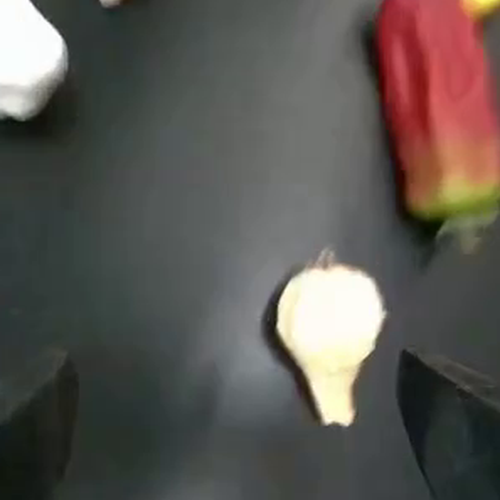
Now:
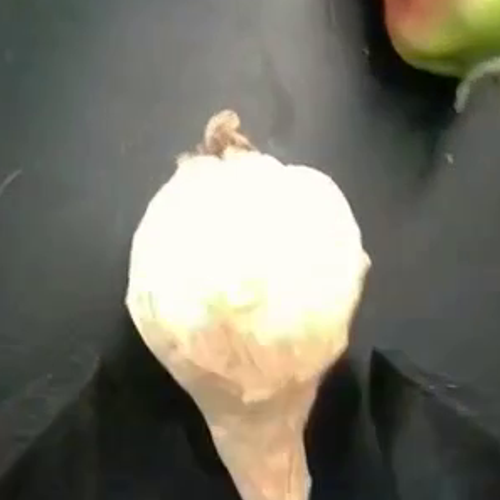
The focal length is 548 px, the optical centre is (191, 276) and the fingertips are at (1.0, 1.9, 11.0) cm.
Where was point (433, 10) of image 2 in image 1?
[426, 192]
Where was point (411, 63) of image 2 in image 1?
[414, 215]
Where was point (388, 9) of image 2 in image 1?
[406, 181]
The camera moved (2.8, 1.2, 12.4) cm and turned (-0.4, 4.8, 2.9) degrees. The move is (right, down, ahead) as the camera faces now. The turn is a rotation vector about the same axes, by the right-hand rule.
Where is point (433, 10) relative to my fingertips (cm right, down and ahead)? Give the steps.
In image 1: (426, 192)
Lens distortion: small
With the camera's turn undone = (426, 192) rotated by (0.4, -4.8, -2.9) degrees = (369, 180)
Disparity in y = 180 - 10 = 170 px
Pixels from centre = 180 - 276 = -96 px
Depth = (focal length · move down - pixels from centre · move ahead) / disparity = (548 · 1.2 - (-96) · 12.4) / 170 = (657.6 - (-1190.4)) / 170 = 1848 / 170 = 10.9 cm
Right of the camera = (x - centre x) · depth / focal length = (433 - 191) · 10.9 / 548 = 4.8 cm
Down from the camera = (y - centre y) · depth / focal length = (10 - 276) · 10.9 / 548 = -5.3 cm
Offset = (right, down, depth) - fingertips = (4.8, -5.3, 10.9) - (1.0, 1.9, 11.0) = (3.8, -7.2, -0.1) cm
Would the fingertips close on that exact spot? no
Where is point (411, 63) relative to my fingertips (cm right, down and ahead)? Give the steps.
In image 1: (414, 215)
Lens distortion: small
With the camera's turn undone = (414, 215) rotated by (0.4, -4.8, -2.9) degrees = (359, 203)
Disparity in y = 203 - 63 = 140 px
Pixels from centre = 203 - 276 = -73 px
Depth = (focal length · move down - pixels from centre · move ahead) / disparity = (548 · 1.2 - (-73) · 12.4) / 140 = (657.6 - (-905.2)) / 140 = 1562.8 / 140 = 11.2 cm
Right of the camera = (x - centre x) · depth / focal length = (411 - 191) · 11.2 / 548 = 4.5 cm
Down from the camera = (y - centre y) · depth / focal length = (63 - 276) · 11.2 / 548 = -4.4 cm
Offset = (right, down, depth) - fingertips = (4.5, -4.4, 11.2) - (1.0, 1.9, 11.0) = (3.5, -6.3, 0.2) cm
Would the fingertips close on that exact spot? no
